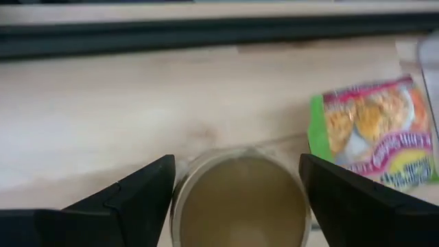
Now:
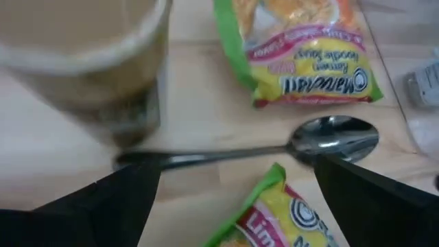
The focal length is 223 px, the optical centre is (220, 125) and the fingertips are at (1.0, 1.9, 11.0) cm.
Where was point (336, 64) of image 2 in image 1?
[412, 176]
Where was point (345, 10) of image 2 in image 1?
[418, 105]
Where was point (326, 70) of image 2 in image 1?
[405, 186]
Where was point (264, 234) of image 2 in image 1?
out of view
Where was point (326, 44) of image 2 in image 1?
[405, 158]
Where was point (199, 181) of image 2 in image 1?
out of view
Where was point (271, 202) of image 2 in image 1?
out of view
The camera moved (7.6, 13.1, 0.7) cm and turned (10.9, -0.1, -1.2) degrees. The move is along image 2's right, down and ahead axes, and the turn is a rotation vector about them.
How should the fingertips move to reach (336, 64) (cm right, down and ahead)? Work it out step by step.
In image 1: (412, 176)
Lens distortion: small
Without the rotation = (412, 176) rotated by (-10.9, 0.1, 1.2) degrees = (424, 228)
Shift in y = 228 - 64 = 164 px
Pixels from centre = 228 - 125 = 103 px
Depth = (focal length * move down - pixels from centre * move ahead) / shift = (223 * 13.1 - 103 * 0.7) / 164 = (2921.3 - 72.1) / 164 = 2849.2 / 164 = 17.4 cm
Right of the camera = (x - centre x) * depth / focal length = (336 - 220) * 17.4 / 223 = 9.1 cm
Down from the camera = (y - centre y) * depth / focal length = (64 - 125) * 17.4 / 223 = -4.8 cm
Offset = (right, down, depth) - fingertips = (9.1, -4.8, 17.4) - (1.0, 1.9, 11.0) = (8.1, -6.7, 6.4) cm
Would closing now pinch that exact spot? no
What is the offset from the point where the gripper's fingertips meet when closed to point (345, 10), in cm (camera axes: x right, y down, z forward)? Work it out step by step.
In image 1: (418, 105)
Lens distortion: small
Without the rotation = (418, 105) rotated by (-10.9, 0.1, 1.2) degrees = (419, 152)
Shift in y = 152 - 10 = 142 px
Pixels from centre = 152 - 125 = 27 px
Depth = (focal length * move down - pixels from centre * move ahead) / shift = (223 * 13.1 - 27 * 0.7) / 142 = (2921.3 - 18.9) / 142 = 2902.4 / 142 = 20.4 cm
Right of the camera ≈ 11.6 cm
Down from the camera ≈ -10.7 cm
Offset = (right, down, depth) - fingertips = (11.6, -10.7, 20.4) - (1.0, 1.9, 11.0) = (10.6, -12.6, 9.4) cm
Would closing now pinch that exact spot? no
